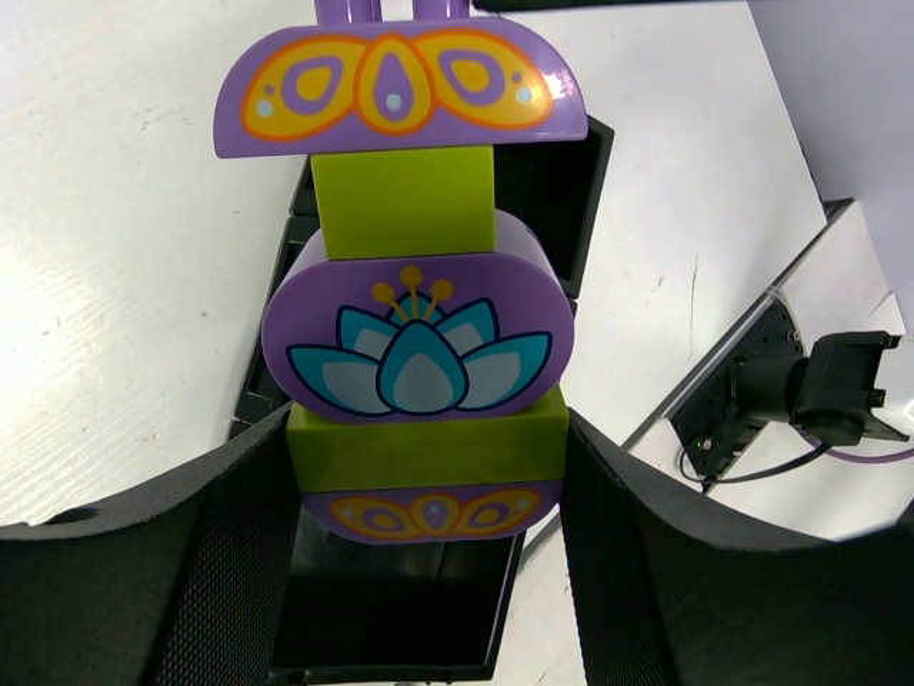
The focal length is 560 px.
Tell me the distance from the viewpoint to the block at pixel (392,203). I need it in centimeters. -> about 10.1 cm
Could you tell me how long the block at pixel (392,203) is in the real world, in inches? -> about 1.3 in
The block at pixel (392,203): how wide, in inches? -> about 0.8 in
